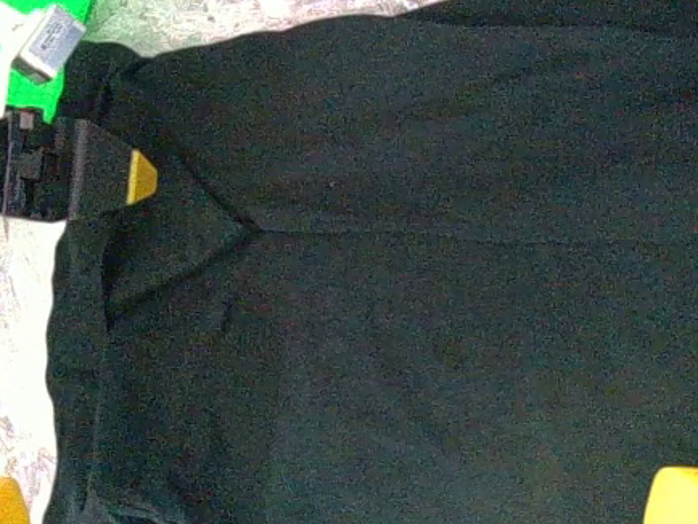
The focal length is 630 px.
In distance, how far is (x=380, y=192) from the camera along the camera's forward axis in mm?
343

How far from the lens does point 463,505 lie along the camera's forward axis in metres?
0.290

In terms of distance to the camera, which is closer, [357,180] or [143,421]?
[357,180]

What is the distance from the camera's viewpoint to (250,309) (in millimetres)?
387

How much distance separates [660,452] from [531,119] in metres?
0.154

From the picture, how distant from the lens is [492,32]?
0.318 m

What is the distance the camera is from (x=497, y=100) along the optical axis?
0.307m

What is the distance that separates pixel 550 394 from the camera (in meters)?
0.277

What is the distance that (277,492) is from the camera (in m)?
0.352

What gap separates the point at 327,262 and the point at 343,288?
0.77 inches

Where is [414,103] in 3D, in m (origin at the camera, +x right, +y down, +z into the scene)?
(0.035, -0.085, 0.338)

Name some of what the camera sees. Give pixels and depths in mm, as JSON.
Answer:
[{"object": "black cloth", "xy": [459, 283], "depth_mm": 310}]

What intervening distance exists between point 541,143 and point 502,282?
0.066 metres

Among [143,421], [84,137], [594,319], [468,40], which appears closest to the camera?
[594,319]

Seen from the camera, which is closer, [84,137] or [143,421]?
[84,137]

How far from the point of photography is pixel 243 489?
366 millimetres

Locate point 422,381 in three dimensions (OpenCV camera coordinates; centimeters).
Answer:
(3.6, 6.0, 31.4)

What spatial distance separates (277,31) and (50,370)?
321 millimetres
